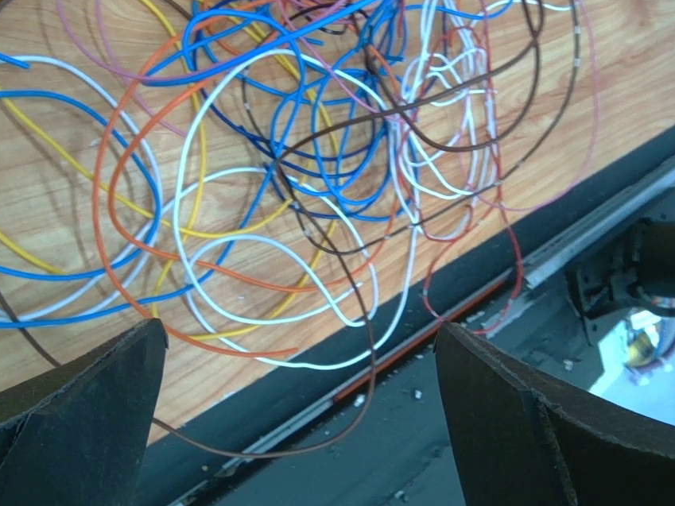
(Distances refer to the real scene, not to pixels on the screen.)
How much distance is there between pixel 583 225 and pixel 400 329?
0.715 ft

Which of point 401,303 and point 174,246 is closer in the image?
point 174,246

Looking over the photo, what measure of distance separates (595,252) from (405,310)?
195 millimetres

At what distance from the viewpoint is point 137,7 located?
7.65 inches

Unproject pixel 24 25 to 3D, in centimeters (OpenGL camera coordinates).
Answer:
(-10.7, 7.8, -17.0)

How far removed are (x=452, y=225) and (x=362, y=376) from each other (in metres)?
0.11

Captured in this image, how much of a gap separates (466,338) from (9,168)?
0.16m

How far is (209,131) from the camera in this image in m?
0.21

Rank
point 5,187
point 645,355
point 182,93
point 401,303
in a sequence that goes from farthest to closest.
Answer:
1. point 645,355
2. point 401,303
3. point 182,93
4. point 5,187

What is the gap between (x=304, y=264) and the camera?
0.24m

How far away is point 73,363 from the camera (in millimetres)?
102

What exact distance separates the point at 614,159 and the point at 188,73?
367 mm

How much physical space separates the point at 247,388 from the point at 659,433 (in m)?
0.18

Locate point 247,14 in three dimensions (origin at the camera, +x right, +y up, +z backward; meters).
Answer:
(-0.036, 0.095, -0.206)

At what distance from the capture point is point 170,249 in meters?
0.20

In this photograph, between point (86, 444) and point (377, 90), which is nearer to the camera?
point (86, 444)

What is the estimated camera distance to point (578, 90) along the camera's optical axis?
0.40 m

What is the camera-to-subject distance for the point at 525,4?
0.35 metres

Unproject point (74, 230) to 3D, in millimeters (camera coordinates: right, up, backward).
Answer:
(-96, 8, -182)

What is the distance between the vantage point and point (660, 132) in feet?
1.60

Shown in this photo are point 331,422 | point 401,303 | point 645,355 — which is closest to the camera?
point 331,422

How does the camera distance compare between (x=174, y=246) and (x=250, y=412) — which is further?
(x=250, y=412)

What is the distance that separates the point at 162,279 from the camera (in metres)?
0.20
